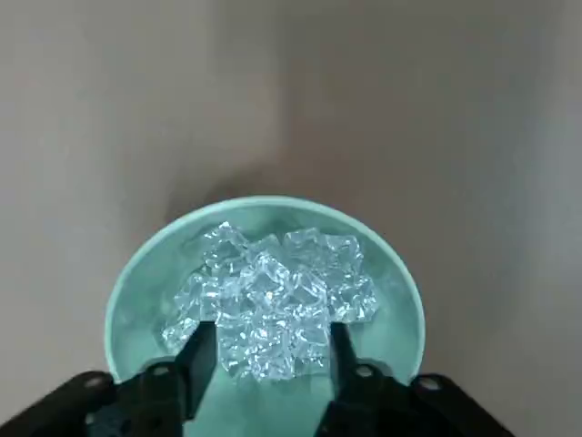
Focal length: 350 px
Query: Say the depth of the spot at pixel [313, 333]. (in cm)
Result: 18.1cm
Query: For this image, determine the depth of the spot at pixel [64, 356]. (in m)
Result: 0.203m
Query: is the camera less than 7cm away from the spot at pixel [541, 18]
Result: no
